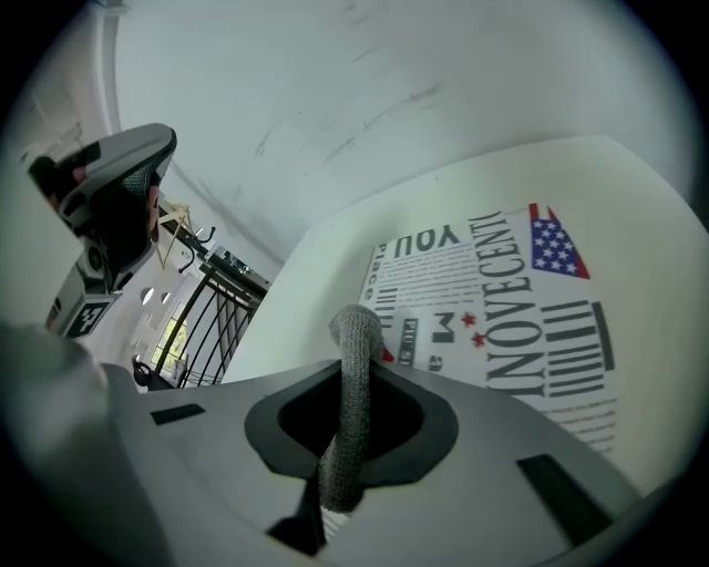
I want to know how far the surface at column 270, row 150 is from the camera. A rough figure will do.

about 354 millimetres

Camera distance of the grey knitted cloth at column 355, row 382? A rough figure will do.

about 84 millimetres

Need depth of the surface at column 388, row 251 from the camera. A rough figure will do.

about 171 millimetres

